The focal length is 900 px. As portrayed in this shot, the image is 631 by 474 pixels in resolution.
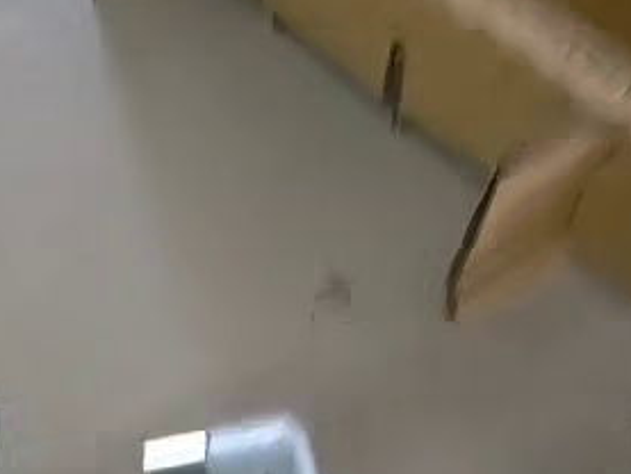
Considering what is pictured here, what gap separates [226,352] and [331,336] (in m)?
0.021

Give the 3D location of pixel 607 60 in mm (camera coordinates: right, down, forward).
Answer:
(51, -31, 169)

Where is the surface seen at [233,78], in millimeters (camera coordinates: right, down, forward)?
(-21, -38, 227)

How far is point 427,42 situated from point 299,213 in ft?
0.144

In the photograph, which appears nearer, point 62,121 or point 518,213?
point 518,213

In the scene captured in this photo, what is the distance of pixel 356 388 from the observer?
16.9 centimetres

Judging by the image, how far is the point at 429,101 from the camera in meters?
0.186

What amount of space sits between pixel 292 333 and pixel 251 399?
0.057ft

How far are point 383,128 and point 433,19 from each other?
0.037m

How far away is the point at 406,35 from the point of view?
186mm

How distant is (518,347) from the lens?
6.86 inches

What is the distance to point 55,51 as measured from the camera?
235mm

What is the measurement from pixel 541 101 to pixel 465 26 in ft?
0.069

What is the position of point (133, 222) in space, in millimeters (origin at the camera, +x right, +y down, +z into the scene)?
(-40, -3, 198)

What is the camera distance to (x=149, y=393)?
0.168 metres

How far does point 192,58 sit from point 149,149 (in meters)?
0.032

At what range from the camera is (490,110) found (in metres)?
0.176

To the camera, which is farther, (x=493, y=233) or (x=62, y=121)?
(x=62, y=121)

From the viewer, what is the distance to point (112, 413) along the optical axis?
164 mm

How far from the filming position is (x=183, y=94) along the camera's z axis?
22.4 centimetres
